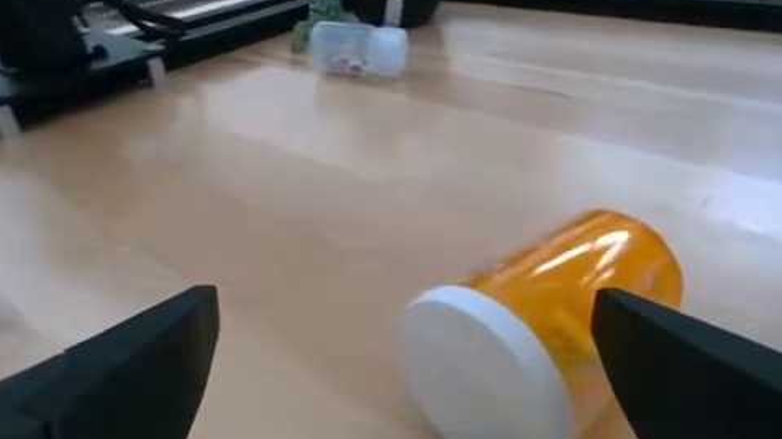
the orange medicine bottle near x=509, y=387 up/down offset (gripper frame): 14 mm down
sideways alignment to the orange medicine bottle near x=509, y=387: 18 mm right
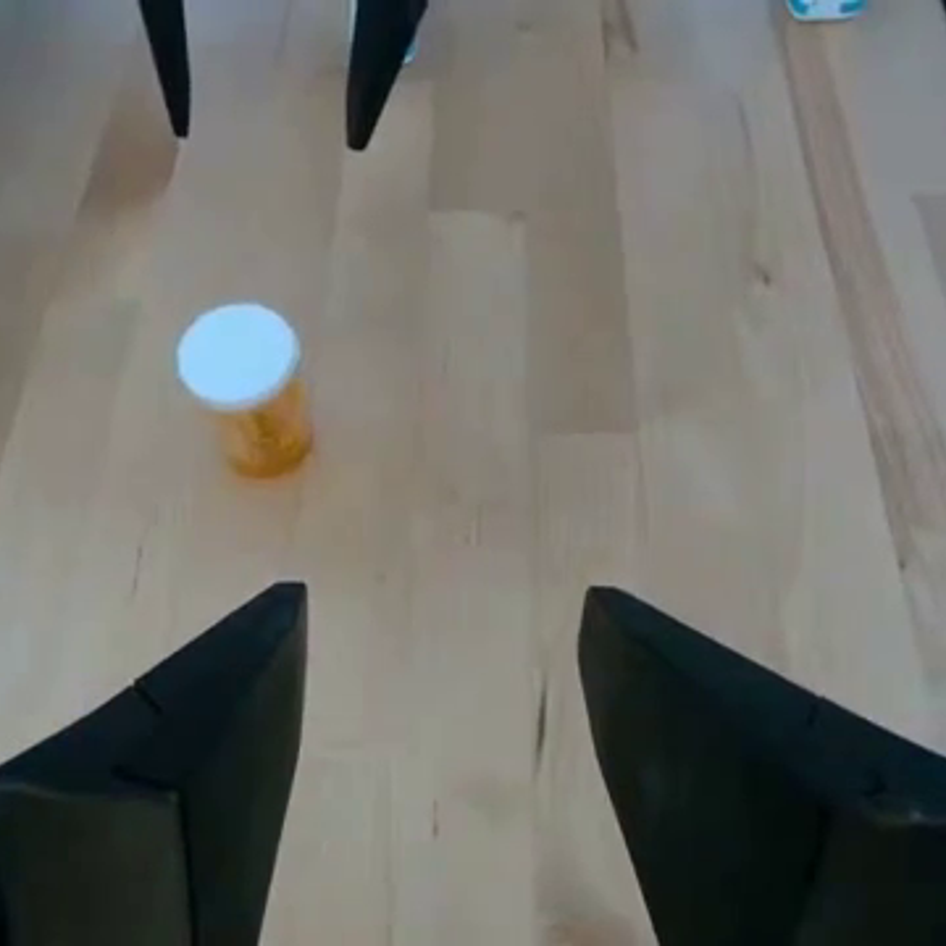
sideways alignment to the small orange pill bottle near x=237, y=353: 61 mm left
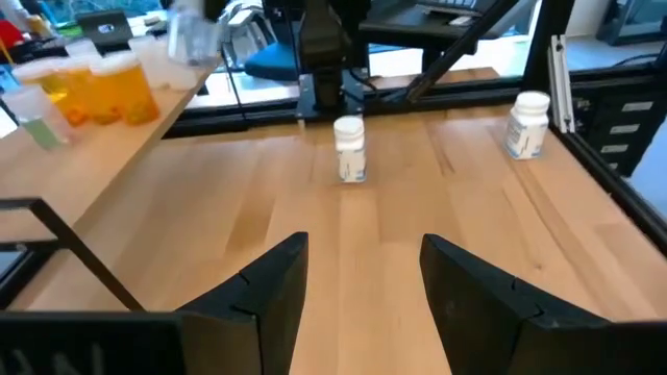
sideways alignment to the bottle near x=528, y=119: 244 mm right
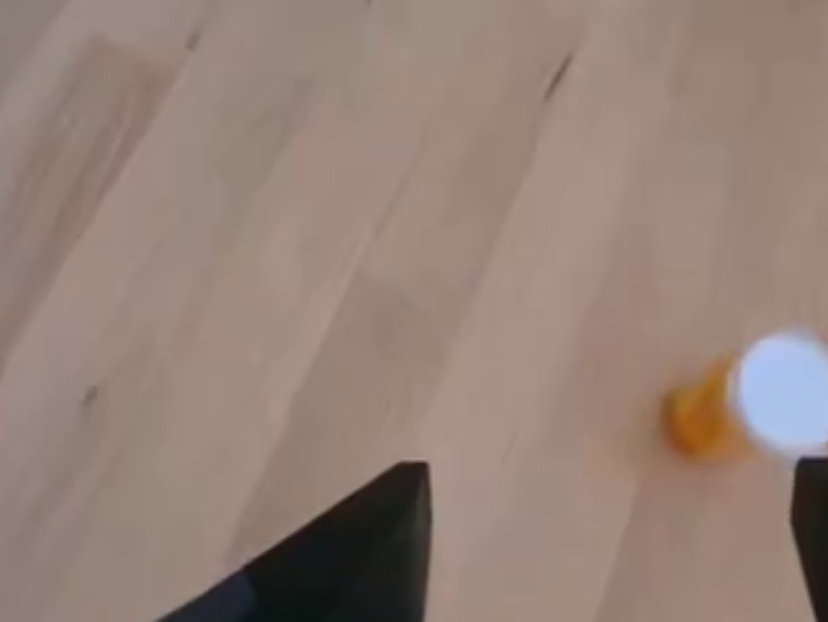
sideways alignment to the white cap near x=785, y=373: 81 mm right
